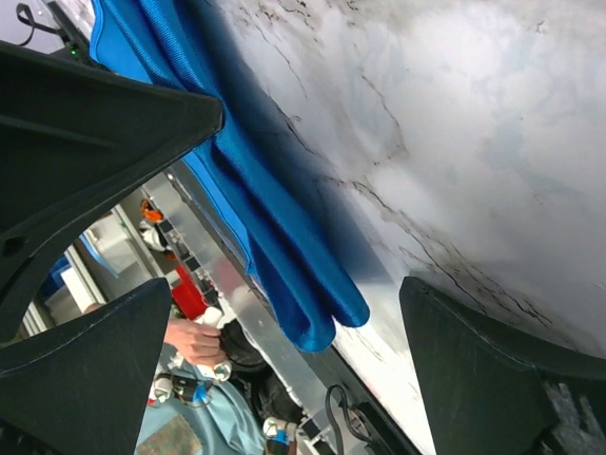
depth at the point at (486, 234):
0.10m
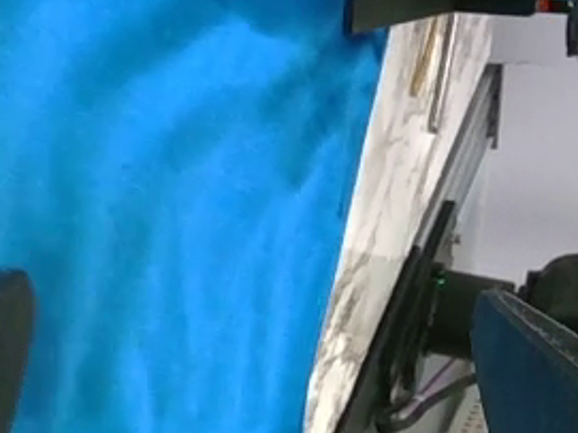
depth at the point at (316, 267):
0.32m
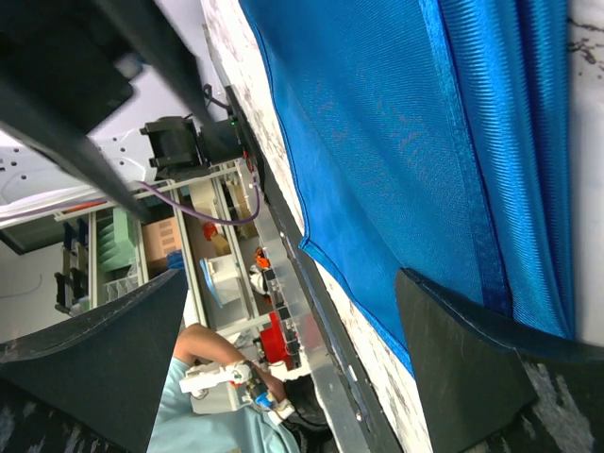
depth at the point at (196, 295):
2.35m
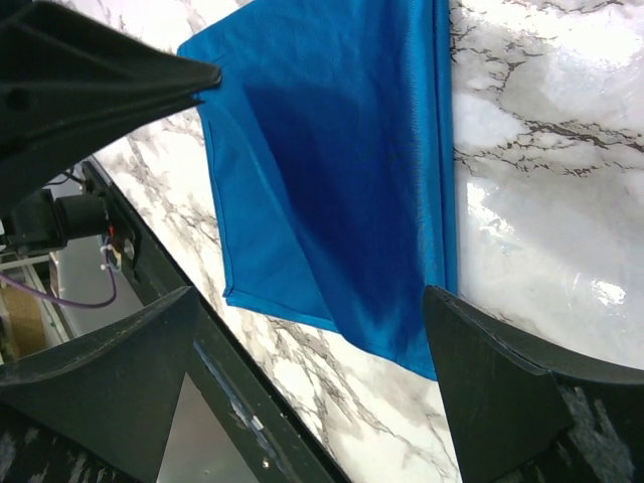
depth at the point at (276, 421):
0.40m
